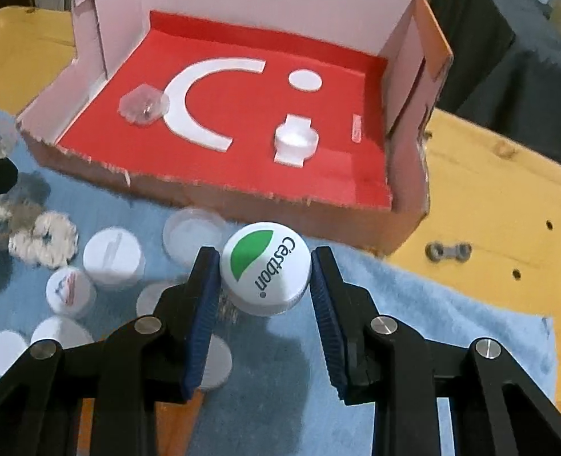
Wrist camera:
The white Cestbon cap @ (265, 275) closer than 0.2 m to the lens?
Yes.
From this vantage point, how far off is the loose caps @ (111, 258)?
Roughly 0.178 m.
Depth to point (203, 126), please.
Roughly 0.242 m.
How do point (231, 227) and point (512, 202) compare, which is closer to the camera?
Point (231, 227).
Give me the range from the camera to point (18, 128).
Roughly 0.171 m.
Could you estimate how much farther point (270, 96) is from the camera than point (316, 411)?
Roughly 0.108 m.
Please tell me the depth of point (465, 164) as seen from the camera.
Roughly 0.275 m.
